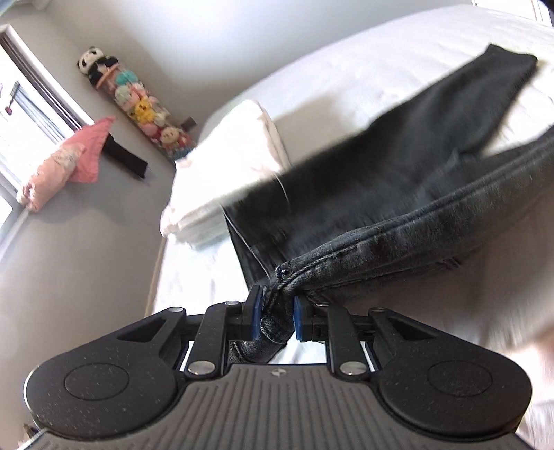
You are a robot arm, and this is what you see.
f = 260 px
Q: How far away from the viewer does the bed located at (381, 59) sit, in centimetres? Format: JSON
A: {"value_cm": 56.7}
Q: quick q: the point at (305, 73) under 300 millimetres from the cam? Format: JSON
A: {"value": false}
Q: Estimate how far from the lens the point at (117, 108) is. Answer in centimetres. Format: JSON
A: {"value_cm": 160.7}
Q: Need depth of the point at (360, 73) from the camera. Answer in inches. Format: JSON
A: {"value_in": 22.6}
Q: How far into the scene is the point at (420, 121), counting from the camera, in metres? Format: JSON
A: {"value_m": 0.331}
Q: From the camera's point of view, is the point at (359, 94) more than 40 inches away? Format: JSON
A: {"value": false}
